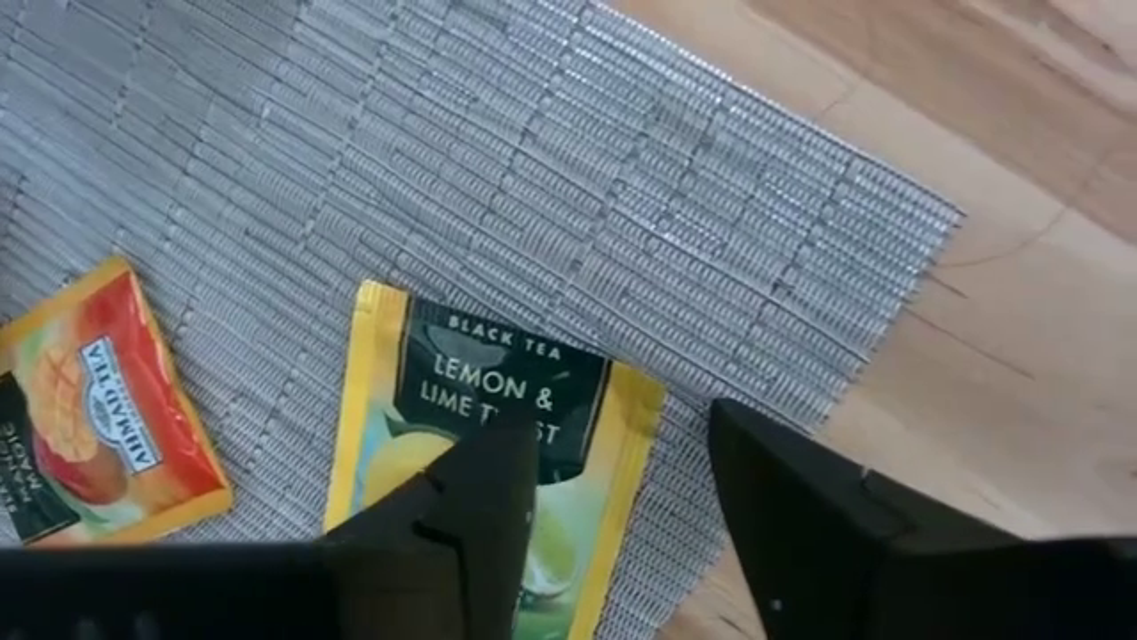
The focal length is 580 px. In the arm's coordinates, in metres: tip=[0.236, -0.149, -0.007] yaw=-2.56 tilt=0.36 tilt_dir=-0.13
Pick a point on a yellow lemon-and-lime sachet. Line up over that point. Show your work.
Yellow lemon-and-lime sachet: pixel (569, 489)
Where the gripper would land: (638, 414)
Error right in the image ≈ -0.013 m
Error up in the image ≈ -0.016 m
Image right, in the arm's axes = (cos(yaw), sin(yaw)) = (cos(-2.56), sin(-2.56)) = (-0.836, -0.549)
Image up, in the arm's axes = (-sin(yaw), cos(yaw)) = (0.549, -0.836)
Move = error right × image right + error up × image up = -0.013 × (-0.836, -0.549) + (-0.016) × (0.549, -0.836) = (0.002, 0.021) m
New position = tip + move = (0.236, -0.149) + (0.002, 0.021) = (0.238, -0.128) m
Length of the move = √(0.002² + 0.021²) = 0.021 m
Lined up to begin with (within 0.02 m)? 0.021 ≥ 0.02, so no
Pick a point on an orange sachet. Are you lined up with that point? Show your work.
Orange sachet: pixel (98, 418)
Where the gripper would land: (638, 414)
Error right in the image ≈ -0.134 m
Error up in the image ≈ -0.011 m
Image right, in the arm's axes = (cos(yaw), sin(yaw)) = (cos(-2.56), sin(-2.56)) = (-0.836, -0.549)
Image up, in the arm's axes = (-sin(yaw), cos(yaw)) = (0.549, -0.836)
Move = error right × image right + error up × image up = -0.134 × (-0.836, -0.549) + (-0.011) × (0.549, -0.836) = (0.106, 0.083) m
New position = tip + move = (0.236, -0.149) + (0.106, 0.083) = (0.342, -0.066) m
Length of the move = √(0.106² + 0.083²) = 0.135 m
Lined up (within 0.02 m)? 0.135 ≥ 0.02, so no
